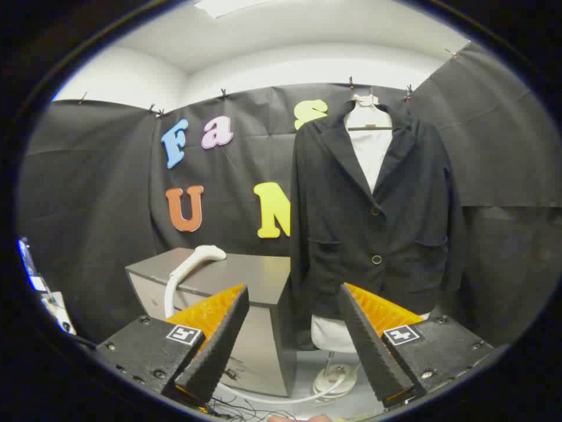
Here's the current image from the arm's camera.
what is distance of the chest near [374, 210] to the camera Its depth is about 0.392 metres.
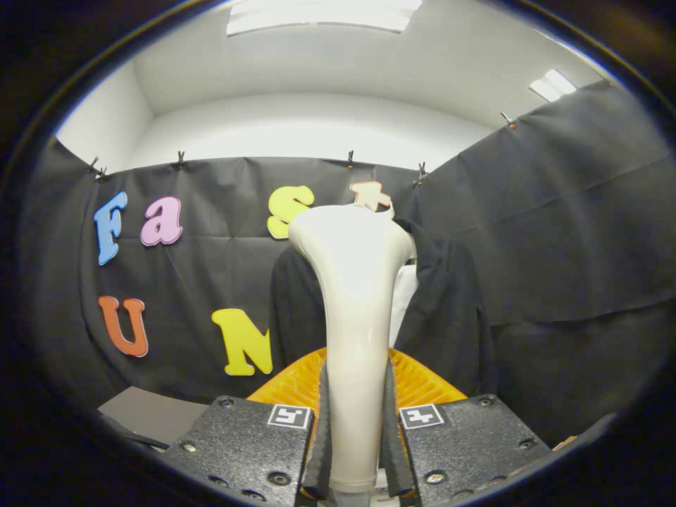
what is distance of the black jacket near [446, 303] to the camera Its depth is about 0.373 metres.
